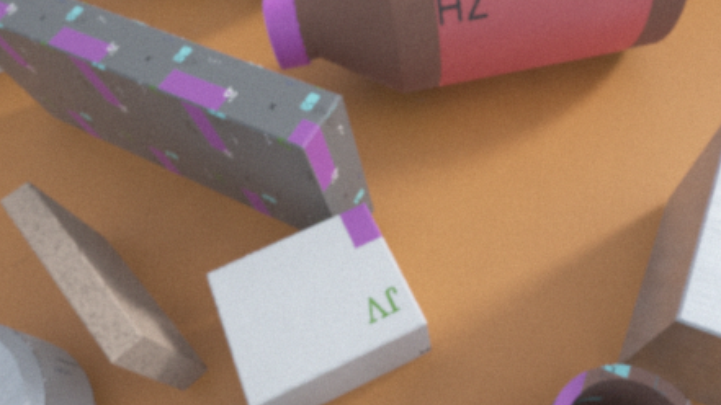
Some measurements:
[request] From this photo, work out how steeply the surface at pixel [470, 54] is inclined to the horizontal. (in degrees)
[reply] Around 89°.
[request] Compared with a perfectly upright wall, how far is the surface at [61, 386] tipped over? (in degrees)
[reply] Around 0°.
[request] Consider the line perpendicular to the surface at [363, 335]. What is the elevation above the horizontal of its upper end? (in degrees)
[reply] Around 90°.
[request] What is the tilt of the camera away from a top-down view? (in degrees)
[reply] Around 33°.
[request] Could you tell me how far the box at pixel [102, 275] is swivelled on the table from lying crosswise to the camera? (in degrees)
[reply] Around 48°.
